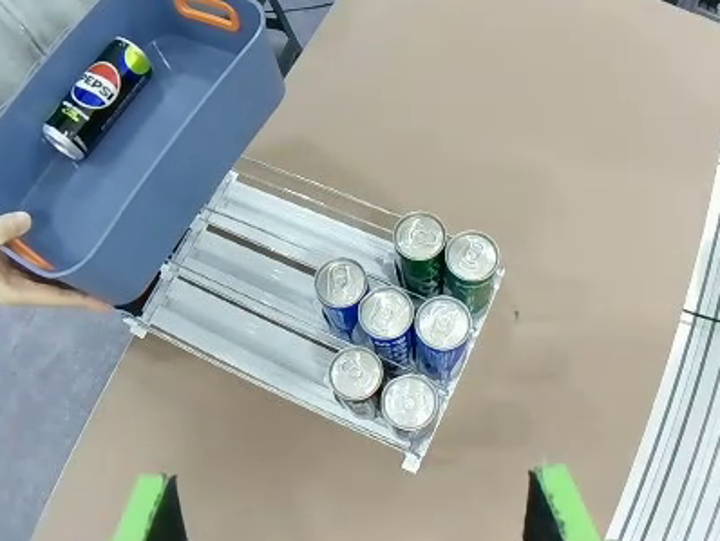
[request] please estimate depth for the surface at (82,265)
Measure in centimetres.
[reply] 47.1
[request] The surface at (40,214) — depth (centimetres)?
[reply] 59.0
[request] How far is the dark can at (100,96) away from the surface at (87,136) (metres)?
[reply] 0.040
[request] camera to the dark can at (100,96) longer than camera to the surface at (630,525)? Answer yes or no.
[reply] No
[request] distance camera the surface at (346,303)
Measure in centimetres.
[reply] 60.8
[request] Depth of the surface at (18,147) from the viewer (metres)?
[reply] 0.566
